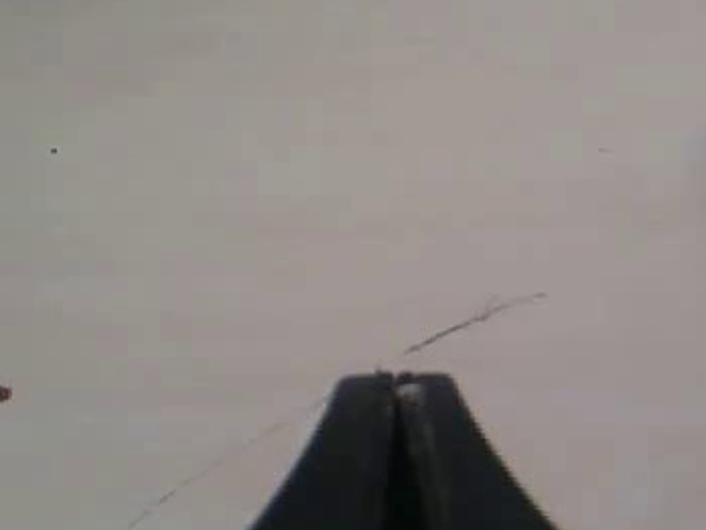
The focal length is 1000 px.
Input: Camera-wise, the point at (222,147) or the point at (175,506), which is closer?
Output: point at (175,506)
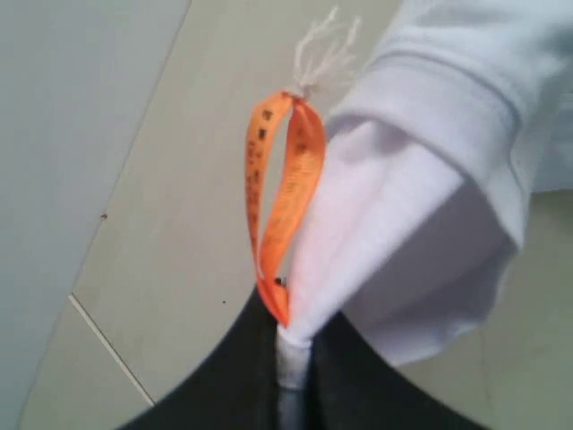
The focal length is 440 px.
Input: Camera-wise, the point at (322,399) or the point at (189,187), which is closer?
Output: point at (322,399)
